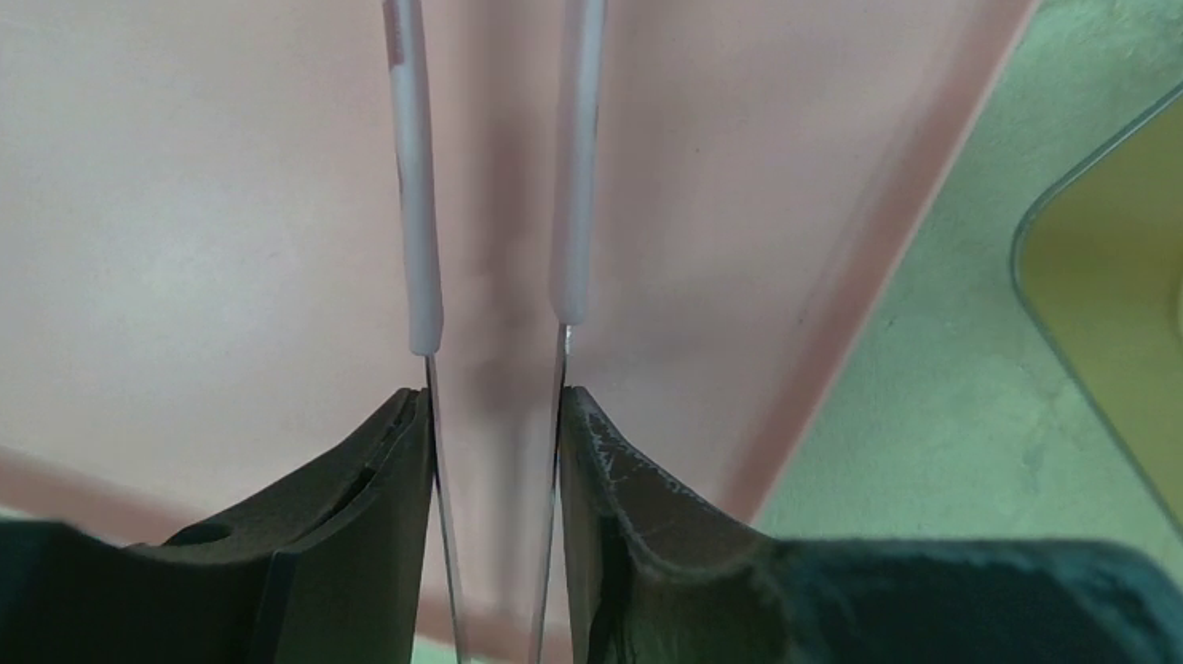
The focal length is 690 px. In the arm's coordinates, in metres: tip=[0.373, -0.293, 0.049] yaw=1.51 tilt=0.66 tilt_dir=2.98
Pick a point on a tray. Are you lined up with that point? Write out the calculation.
Tray: pixel (125, 281)
Spot straight below the gripper: (493, 367)
Error right in the picture ≈ -0.088 m
Error up in the picture ≈ 0.023 m
Picture right, in the arm's axes = (cos(yaw), sin(yaw)) = (cos(1.51), sin(1.51)) = (0.061, 0.998)
Picture up, in the arm's axes = (-sin(yaw), cos(yaw)) = (-0.998, 0.061)
Move = error right · picture right + error up · picture up = -0.088 · (0.061, 0.998) + 0.023 · (-0.998, 0.061) = (-0.028, -0.086) m
Goal = tip + move = (0.373, -0.293) + (-0.028, -0.086) = (0.345, -0.379) m
Distance to move = √((-0.028)² + (-0.086)²) = 0.090 m
Lined up (within 0.02 m)? 0.090 ≥ 0.02, so no
